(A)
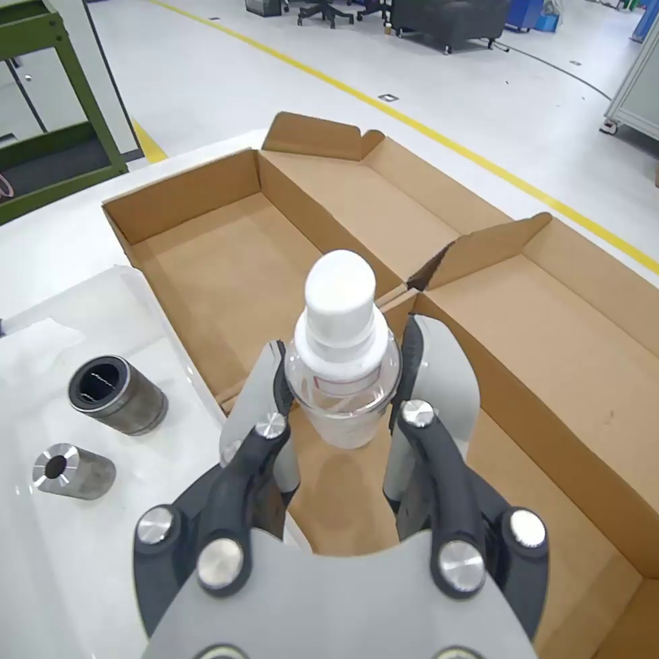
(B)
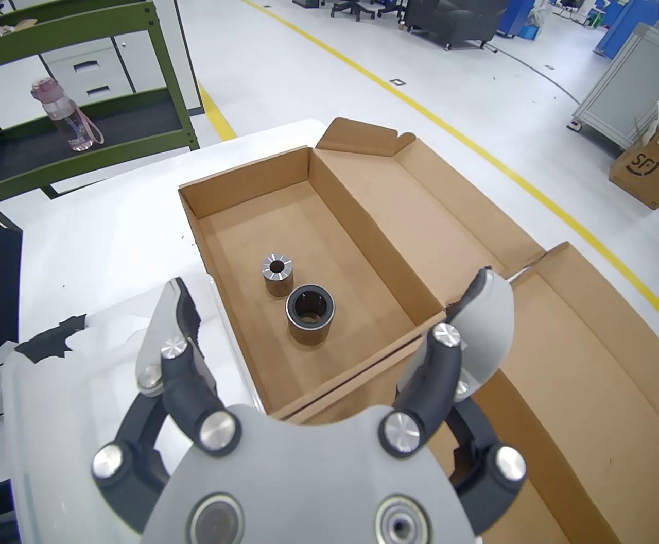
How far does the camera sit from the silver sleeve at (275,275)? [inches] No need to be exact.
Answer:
11 inches
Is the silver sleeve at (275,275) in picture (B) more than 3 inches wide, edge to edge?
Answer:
nope
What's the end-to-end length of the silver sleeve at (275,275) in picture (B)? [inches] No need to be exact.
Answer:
2 inches
